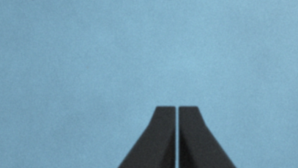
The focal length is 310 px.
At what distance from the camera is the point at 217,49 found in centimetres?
20.1

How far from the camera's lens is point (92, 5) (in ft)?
0.756

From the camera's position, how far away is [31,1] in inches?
9.57

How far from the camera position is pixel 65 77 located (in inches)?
8.65

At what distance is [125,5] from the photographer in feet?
0.737

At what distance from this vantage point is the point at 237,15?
20.4 centimetres

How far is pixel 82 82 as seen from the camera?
0.216 meters

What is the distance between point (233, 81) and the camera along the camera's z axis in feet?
0.631
